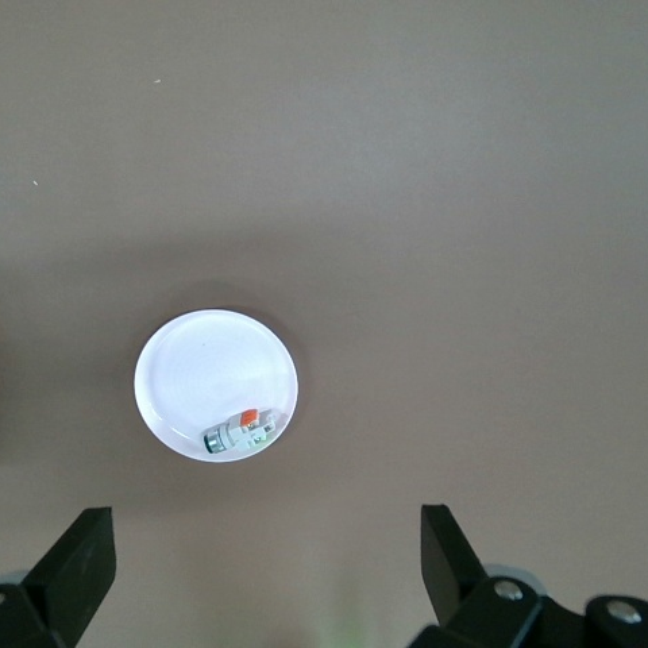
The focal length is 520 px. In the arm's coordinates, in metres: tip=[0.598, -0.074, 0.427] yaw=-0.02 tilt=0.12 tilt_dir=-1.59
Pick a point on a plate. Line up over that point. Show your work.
Plate: at (212, 365)
Spot straight below the gripper: (287, 286)
Gap right in the picture: about -0.087 m
Gap up in the picture: about -0.090 m
Picture right, in the arm's axes = (cos(yaw), sin(yaw)) = (cos(-0.02), sin(-0.02)) = (1.000, -0.020)
Picture up, in the arm's axes = (-sin(yaw), cos(yaw)) = (0.020, 1.000)
Move = gap right * picture right + gap up * picture up = -0.087 * (1.000, -0.020) + (-0.090) * (0.020, 1.000) = (-0.089, -0.088) m
Target = tip + move = (0.598, -0.074) + (-0.089, -0.088) = (0.509, -0.162) m
Distance to move = sqrt((-0.089)^2 + (-0.088)^2) = 0.125 m
Lined up before the move (within 0.02 m)? 0.125 >= 0.02, so no
